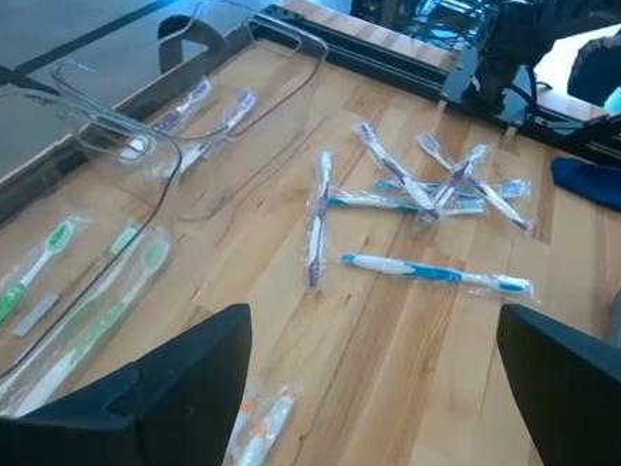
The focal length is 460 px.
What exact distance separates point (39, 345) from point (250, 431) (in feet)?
0.55

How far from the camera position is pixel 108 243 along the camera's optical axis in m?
0.42

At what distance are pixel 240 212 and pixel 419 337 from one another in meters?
0.22

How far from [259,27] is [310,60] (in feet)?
0.33

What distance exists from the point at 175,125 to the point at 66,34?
2296 millimetres

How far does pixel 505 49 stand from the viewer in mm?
582

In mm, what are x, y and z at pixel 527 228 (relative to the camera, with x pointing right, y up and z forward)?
(253, 6, 519)

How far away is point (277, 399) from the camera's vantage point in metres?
0.35

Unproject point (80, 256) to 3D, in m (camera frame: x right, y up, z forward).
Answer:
(-0.196, -0.020, 0.404)

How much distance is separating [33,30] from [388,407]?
2721mm

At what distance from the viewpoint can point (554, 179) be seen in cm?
59.3

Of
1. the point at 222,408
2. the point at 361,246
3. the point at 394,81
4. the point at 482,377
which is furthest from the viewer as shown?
the point at 394,81

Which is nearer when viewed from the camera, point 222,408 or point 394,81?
point 222,408

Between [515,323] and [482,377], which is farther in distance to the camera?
[482,377]

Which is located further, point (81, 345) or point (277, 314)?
point (277, 314)

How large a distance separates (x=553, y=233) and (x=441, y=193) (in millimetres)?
144

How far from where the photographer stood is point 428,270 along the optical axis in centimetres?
45.3

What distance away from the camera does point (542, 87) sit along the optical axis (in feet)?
2.50

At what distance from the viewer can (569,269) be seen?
0.48 meters

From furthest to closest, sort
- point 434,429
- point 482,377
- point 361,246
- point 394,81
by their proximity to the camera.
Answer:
point 394,81, point 361,246, point 482,377, point 434,429

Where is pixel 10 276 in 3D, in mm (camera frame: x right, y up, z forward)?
(-239, -35, 382)

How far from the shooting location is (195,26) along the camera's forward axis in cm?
65.0

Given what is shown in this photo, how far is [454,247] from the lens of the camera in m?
0.48
